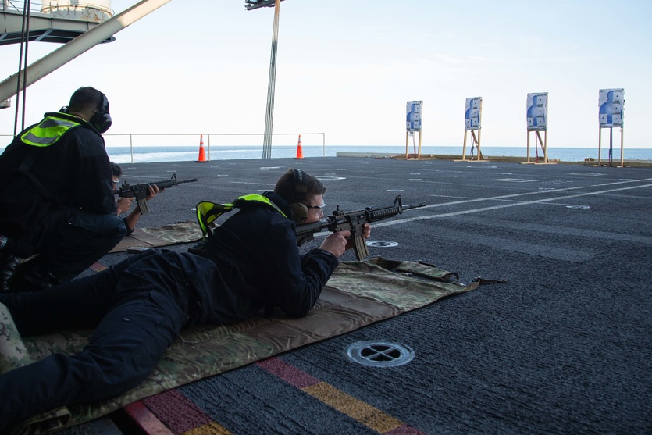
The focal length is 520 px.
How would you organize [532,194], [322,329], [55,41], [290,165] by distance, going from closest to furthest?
[322,329], [532,194], [290,165], [55,41]

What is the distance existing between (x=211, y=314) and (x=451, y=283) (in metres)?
1.82

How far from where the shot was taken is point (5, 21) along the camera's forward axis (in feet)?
74.3

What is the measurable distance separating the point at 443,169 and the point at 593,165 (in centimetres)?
718

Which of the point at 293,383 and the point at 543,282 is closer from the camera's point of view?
the point at 293,383

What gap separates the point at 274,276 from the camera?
8.97 ft

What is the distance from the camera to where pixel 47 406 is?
1.79 metres

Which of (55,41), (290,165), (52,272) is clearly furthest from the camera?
(55,41)

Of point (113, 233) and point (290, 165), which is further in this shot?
point (290, 165)

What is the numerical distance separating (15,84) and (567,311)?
2456 cm

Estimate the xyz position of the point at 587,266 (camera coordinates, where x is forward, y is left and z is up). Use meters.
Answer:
(4.42, -2.15, -0.40)

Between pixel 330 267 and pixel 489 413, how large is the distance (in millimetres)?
1312

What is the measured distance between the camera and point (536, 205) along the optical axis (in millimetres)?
8296

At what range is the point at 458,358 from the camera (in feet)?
8.30

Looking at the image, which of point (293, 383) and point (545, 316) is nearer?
point (293, 383)

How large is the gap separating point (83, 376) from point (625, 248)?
4.94 metres

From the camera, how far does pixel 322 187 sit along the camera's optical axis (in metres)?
3.12

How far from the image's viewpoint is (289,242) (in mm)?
2650

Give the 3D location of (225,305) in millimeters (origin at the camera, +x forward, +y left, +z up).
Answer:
(2705, 521, -456)

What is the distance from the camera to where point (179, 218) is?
23.0ft

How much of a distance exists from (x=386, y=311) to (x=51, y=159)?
88.6 inches

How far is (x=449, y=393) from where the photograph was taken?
7.16ft

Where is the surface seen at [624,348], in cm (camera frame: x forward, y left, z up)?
(268, -148, -65)
